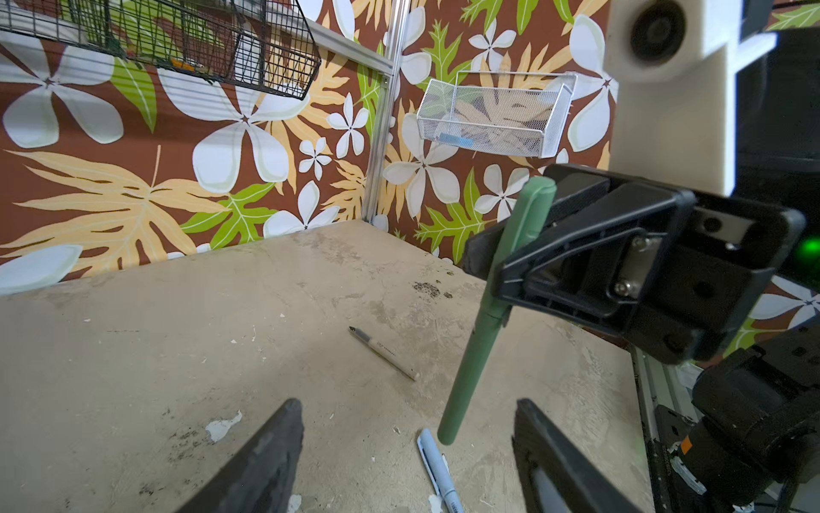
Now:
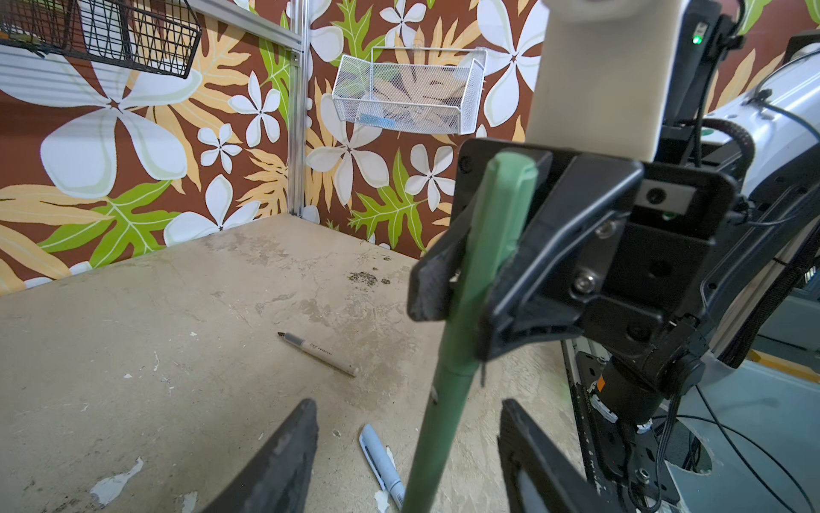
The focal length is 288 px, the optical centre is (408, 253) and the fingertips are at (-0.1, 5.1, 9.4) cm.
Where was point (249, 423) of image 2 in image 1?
[322, 402]
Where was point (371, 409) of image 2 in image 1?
[429, 415]
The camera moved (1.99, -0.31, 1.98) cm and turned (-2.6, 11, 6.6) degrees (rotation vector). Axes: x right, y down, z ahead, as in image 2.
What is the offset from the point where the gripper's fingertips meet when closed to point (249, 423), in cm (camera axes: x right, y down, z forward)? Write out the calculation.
Match in image 1: (322, 402)
Lens distortion: small
Without the rotation = (322, 402) rotated by (2.6, -11, -6.6) degrees = (279, 408)
Disparity in x = 279 - 249 = 30 px
Pixels from centre = 279 - 408 = -129 px
Depth = (focal length * move right - pixels from centre * move ahead) / disparity = (288 * 1.99 - (-129) * 1.98) / 30 = (573.12 - (-255.42)) / 30 = 828.54 / 30 = 27.6 cm
Right of the camera ~ -15.3 cm
Down from the camera ~ 15.3 cm
From the fingertips = (right, down, depth) - fingertips = (-15.3, 15.3, 27.6) - (-0.1, 5.1, 9.4) = (-15.2, 10.2, 18.2) cm
Between the fingers? no
